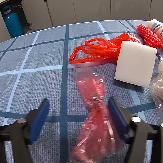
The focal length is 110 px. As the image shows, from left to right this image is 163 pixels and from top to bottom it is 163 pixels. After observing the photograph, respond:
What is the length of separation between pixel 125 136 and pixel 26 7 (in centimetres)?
180.5

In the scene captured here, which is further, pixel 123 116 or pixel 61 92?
pixel 61 92

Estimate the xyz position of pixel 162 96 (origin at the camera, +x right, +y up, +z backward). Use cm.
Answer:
(10.3, -2.2, -10.7)

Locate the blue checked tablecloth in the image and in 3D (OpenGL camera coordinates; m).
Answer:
[17, 71], at (-0.144, 0.021, -0.212)

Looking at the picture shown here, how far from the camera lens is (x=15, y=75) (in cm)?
20.4

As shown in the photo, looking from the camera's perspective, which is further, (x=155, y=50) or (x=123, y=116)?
(x=155, y=50)

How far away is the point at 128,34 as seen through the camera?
167mm

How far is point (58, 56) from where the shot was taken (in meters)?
0.227

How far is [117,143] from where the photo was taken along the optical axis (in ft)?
0.312

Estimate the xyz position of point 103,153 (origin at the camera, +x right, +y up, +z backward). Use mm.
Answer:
(23, -74, -90)

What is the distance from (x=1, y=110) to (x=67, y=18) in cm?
132.4

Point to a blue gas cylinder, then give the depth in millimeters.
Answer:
(12, 22), 1171 millimeters

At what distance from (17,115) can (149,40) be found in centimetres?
29.1

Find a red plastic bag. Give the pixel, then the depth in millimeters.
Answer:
[96,49], 186 millimeters

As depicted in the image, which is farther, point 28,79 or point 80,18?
point 80,18

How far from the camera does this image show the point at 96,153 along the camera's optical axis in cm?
9.2

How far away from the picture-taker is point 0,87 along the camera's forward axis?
18.5 centimetres

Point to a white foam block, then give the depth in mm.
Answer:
[135,66], 130 mm

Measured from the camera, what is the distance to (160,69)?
123 mm

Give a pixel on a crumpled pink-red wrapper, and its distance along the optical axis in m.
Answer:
(93, 121), 0.113 m

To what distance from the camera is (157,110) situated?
123mm

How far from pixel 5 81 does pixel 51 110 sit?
0.137 metres
